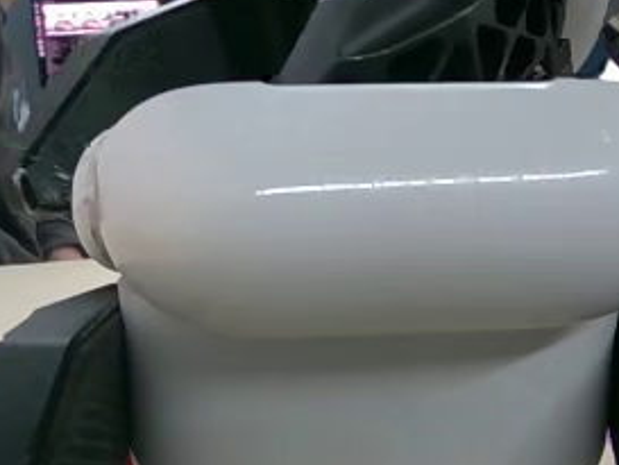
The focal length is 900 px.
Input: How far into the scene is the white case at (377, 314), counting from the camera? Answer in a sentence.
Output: From where the picture was taken, the white case at (377, 314) is about 3.1 inches away.
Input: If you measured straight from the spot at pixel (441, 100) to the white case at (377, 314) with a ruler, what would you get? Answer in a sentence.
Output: The spot at pixel (441, 100) and the white case at (377, 314) sit about 0.8 inches from each other.
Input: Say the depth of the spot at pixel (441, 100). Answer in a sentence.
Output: The spot at pixel (441, 100) lies at roughly 3.3 inches from the camera.
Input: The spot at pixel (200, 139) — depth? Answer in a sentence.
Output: The distance from the camera to the spot at pixel (200, 139) is 3.1 inches.
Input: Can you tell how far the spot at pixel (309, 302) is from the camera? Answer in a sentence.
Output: In this image, the depth of the spot at pixel (309, 302) is roughly 3.0 inches.
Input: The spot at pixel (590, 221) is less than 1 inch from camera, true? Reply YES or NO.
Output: NO.
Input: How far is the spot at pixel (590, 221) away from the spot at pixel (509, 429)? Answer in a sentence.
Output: The distance of the spot at pixel (590, 221) from the spot at pixel (509, 429) is about 0.9 inches.
